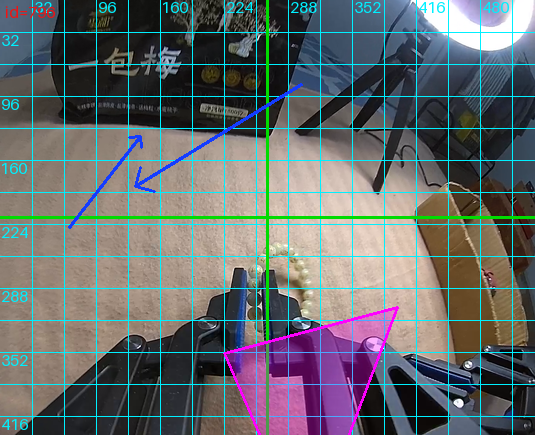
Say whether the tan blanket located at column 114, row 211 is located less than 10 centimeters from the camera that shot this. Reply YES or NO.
NO.
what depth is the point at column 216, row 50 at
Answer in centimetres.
~17.4 centimeters.
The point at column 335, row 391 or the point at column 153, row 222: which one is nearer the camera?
The point at column 335, row 391.
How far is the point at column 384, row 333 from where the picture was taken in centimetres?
~16.4 centimeters.
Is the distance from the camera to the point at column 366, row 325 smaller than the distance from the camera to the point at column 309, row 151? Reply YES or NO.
YES.
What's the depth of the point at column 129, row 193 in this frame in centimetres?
~15.5 centimeters.
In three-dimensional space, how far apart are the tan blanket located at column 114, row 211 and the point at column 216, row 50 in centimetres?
~16.1 centimeters.
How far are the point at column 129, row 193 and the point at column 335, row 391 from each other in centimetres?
~17.2 centimeters.
